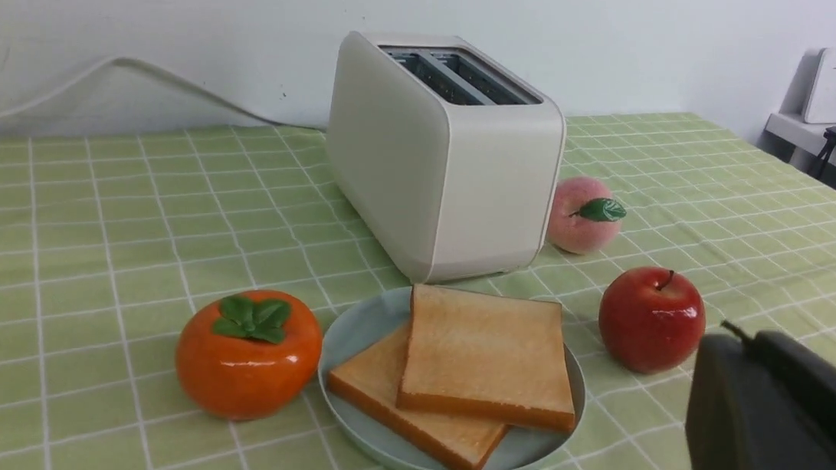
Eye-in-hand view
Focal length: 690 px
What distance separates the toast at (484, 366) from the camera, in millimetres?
461
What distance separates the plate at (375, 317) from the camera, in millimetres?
518
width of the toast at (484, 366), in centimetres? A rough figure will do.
11
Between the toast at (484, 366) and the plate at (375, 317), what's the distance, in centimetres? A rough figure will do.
10
